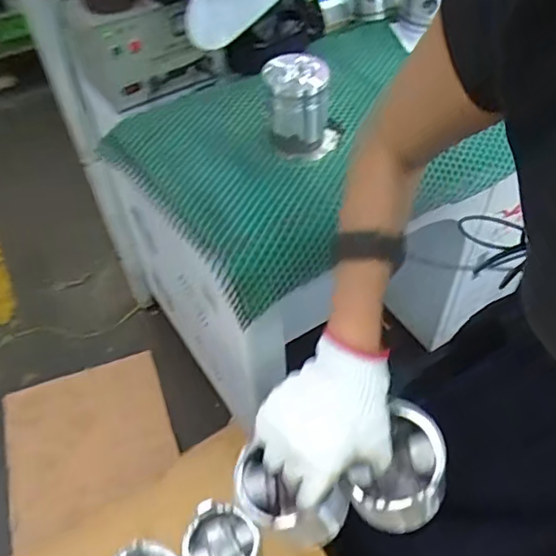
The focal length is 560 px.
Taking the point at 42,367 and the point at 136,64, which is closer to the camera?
the point at 136,64

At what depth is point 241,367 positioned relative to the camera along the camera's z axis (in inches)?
45.24

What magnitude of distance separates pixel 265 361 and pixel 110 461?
1.542 feet

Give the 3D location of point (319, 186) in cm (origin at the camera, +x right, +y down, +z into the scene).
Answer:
(5.9, -12.9, 79.6)

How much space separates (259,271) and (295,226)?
0.253 ft

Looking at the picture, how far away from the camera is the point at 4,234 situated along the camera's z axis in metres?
1.487

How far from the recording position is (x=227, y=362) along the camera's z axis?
1140 mm

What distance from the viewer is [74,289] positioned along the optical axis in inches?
68.65

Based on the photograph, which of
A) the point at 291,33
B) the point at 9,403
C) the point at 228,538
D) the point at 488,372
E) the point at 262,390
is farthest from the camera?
the point at 9,403

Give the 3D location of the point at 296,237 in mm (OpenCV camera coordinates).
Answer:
(25, -53, 751)

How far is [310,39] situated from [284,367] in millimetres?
646

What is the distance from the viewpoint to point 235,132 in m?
0.889

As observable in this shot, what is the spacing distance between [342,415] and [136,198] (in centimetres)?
83.8

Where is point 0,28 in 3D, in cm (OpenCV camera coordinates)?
(-98.9, -89.2, 210.2)

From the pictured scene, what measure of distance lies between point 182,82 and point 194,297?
1.241 feet

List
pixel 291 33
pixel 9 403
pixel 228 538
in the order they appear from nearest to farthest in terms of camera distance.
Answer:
1. pixel 228 538
2. pixel 291 33
3. pixel 9 403

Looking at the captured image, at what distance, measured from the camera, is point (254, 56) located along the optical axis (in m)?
1.030

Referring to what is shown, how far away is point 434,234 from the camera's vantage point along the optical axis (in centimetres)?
99.4

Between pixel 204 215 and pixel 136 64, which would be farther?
pixel 136 64

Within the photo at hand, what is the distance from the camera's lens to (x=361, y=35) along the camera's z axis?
109.1 cm

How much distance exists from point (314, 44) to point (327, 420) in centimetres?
81.4

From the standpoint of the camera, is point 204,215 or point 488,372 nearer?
point 488,372

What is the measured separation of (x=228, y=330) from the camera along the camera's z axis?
1.089 m
